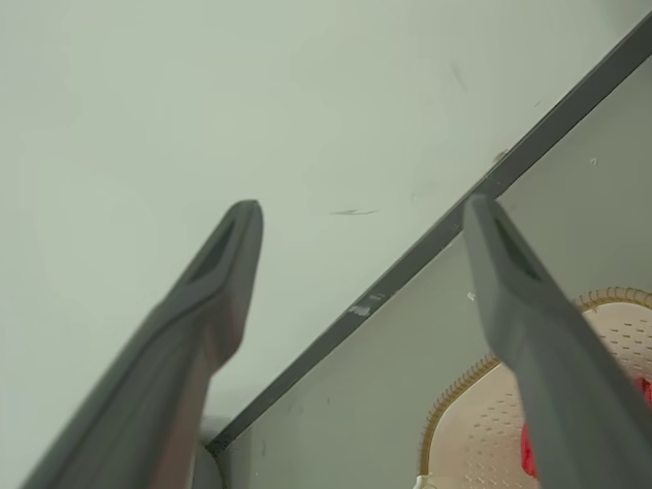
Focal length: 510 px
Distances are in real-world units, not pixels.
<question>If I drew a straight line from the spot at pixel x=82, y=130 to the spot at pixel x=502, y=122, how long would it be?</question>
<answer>520mm.</answer>
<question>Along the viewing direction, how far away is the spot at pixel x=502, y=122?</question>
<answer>644mm.</answer>
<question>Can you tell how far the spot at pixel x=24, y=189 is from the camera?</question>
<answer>679mm.</answer>
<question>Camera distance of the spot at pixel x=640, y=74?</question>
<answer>584mm.</answer>
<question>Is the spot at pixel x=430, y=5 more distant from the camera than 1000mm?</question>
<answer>No.</answer>
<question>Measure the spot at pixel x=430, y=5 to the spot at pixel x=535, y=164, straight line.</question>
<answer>284mm.</answer>
